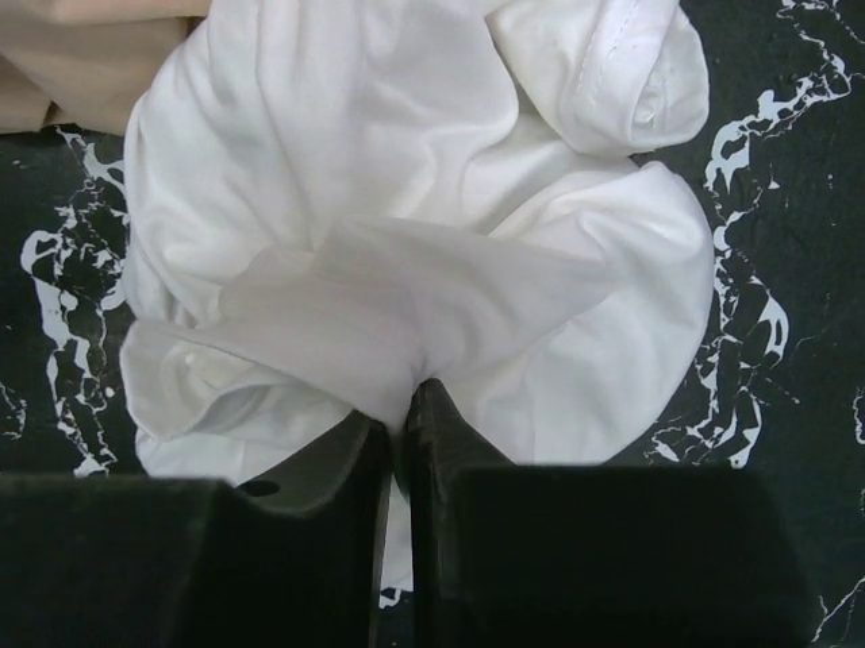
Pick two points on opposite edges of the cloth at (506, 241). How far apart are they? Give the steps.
Actual span ≈ 20.4 cm
Opposite edges: (131, 241), (710, 241)
Span in the image = 710 - 131 = 579 px
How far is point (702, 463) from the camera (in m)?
0.243
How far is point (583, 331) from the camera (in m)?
0.184
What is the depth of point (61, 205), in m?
0.221
